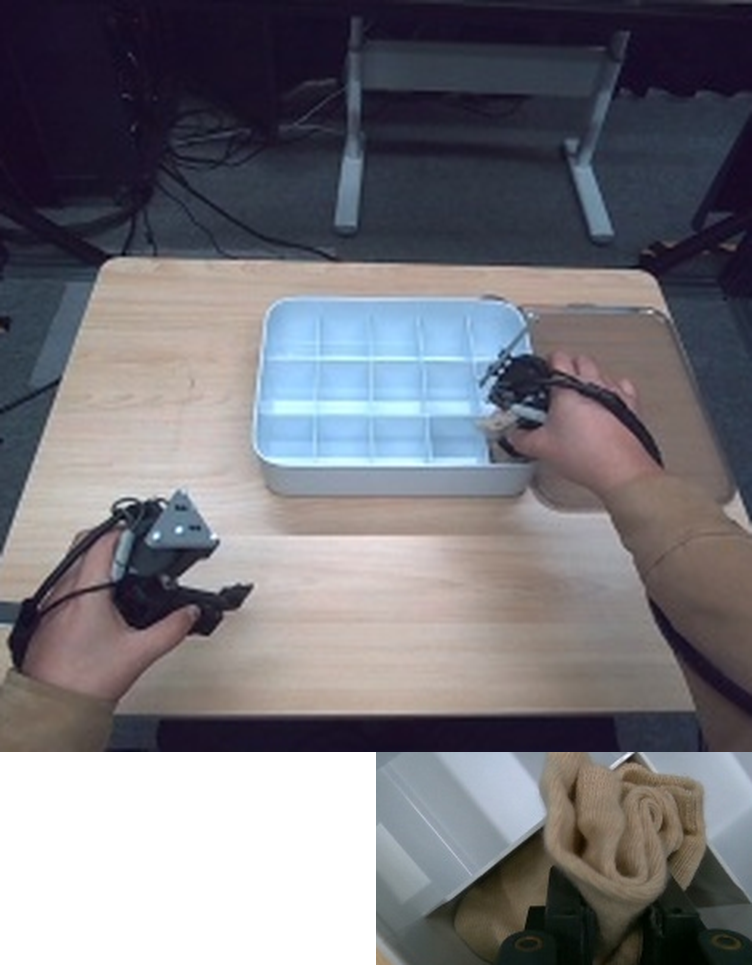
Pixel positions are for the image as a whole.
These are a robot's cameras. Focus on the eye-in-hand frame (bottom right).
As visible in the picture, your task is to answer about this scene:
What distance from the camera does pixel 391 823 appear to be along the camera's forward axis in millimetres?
128

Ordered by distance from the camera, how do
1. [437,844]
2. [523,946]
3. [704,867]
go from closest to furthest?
[523,946], [704,867], [437,844]

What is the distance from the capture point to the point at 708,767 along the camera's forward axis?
15.9cm

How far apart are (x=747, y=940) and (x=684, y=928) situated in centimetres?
1.2

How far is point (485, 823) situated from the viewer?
0.150m

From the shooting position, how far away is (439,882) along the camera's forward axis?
0.130 meters

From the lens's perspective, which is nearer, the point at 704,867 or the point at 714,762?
the point at 704,867

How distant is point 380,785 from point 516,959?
111 millimetres

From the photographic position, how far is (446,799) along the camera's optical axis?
0.149m

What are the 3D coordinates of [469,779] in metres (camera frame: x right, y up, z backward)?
(-0.040, 0.033, -0.149)

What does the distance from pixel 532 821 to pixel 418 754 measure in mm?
54

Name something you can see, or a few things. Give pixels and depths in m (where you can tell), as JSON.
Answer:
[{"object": "white divided tray", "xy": [383, 801], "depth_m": 0.134}, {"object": "rolled beige sock", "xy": [621, 840]}]

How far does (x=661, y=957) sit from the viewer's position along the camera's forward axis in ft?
0.237

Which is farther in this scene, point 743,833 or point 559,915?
point 743,833

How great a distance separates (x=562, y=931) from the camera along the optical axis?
0.239 ft

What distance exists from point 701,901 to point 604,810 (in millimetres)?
66

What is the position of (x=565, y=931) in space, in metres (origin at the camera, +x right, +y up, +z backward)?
(0.000, -0.015, -0.073)

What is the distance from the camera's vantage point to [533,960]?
6.2 cm
